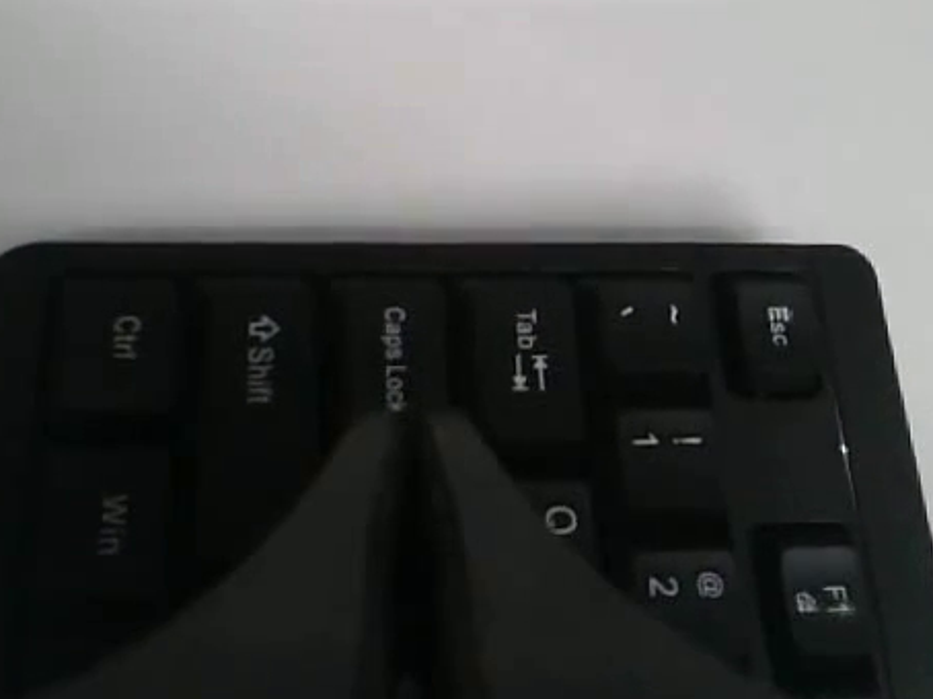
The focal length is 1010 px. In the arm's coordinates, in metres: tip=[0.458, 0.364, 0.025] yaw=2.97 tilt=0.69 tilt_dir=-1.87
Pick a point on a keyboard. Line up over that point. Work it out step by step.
Keyboard: at (689, 403)
Spot straight below the gripper: (377, 546)
Offset right in the picture ≈ 0.042 m
Offset up in the picture ≈ 0.020 m
Picture right, in the arm's axes = (cos(yaw), sin(yaw)) = (cos(2.97), sin(2.97)) = (-0.985, 0.171)
Picture up, in the arm's axes = (-sin(yaw), cos(yaw)) = (-0.171, -0.985)
Move = offset right × picture right + offset up × picture up = 0.042 × (-0.985, 0.171) + 0.020 × (-0.171, -0.985) = (-0.045, -0.013) m
New position = tip + move = (0.458, 0.364) + (-0.045, -0.013) = (0.413, 0.351) m
Length of the move = √((-0.045)² + (-0.013)²) = 0.047 m
Already lined up (within 0.02 m)? 0.047 ≥ 0.02, so no
